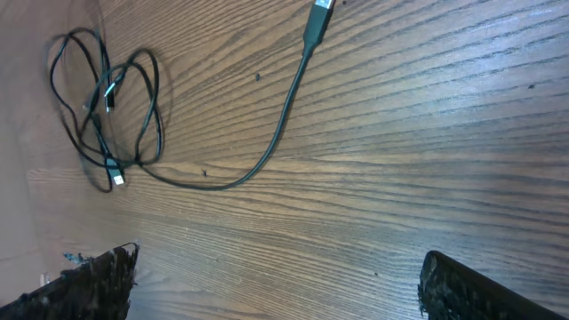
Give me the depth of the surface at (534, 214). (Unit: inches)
roughly 6.3 inches
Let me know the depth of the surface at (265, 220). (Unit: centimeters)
roughly 28.0 centimeters
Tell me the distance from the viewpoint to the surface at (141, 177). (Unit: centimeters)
roughly 40.6 centimeters
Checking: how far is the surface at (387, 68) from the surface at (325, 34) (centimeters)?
roughly 5.4 centimeters
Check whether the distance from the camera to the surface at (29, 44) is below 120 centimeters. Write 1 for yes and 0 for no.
1
